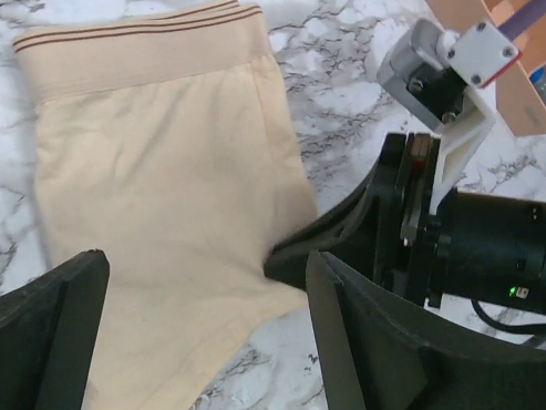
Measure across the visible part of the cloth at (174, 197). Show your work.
Real size ~ 23.1 cm
Edge pixels: (134, 19), (215, 373)
Size in pixels = sqrt((215 - 134)**2 + (373 - 19)**2) = 363 px
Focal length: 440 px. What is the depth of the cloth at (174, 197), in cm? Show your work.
Distance from the camera = focal length * real size / size in pixels = 440 * 23.1 / 363 = 28.0 cm
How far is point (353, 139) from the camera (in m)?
0.354
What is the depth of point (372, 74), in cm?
36.4
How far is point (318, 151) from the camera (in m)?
0.336
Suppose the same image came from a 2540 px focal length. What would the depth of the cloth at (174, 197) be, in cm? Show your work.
Distance from the camera = focal length * real size / size in pixels = 2540 * 23.1 / 363 = 161.6 cm
